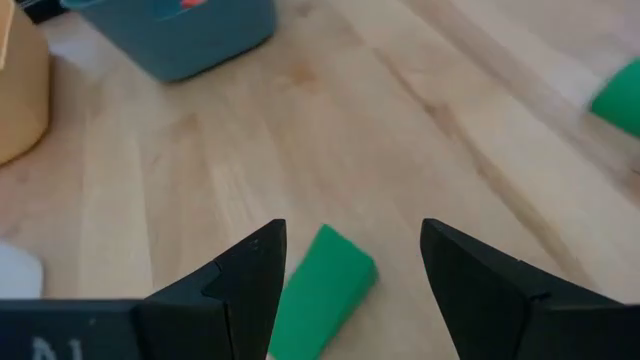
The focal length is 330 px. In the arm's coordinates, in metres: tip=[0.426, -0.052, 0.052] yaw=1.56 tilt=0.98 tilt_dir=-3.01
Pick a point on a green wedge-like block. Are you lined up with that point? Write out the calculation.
Green wedge-like block: at (320, 290)
Where the gripper would land if lowered straight down: (363, 271)
Gap right in the image: about -0.020 m
Gap up in the image: about -0.005 m
Image right, in the arm's axes = (cos(yaw), sin(yaw)) = (cos(1.56), sin(1.56)) = (0.011, 1.000)
Image up, in the arm's axes = (-sin(yaw), cos(yaw)) = (-1.000, 0.011)
Move = gap right * image right + gap up * image up = -0.020 * (0.011, 1.000) + (-0.005) * (-1.000, 0.011) = (0.005, -0.020) m
Target = tip + move = (0.426, -0.052) + (0.005, -0.020) = (0.431, -0.072) m
Length of the move = sqrt(0.005^2 + (-0.020)^2) = 0.021 m
Lined up (within 0.02 m)? 0.021 >= 0.02, so no
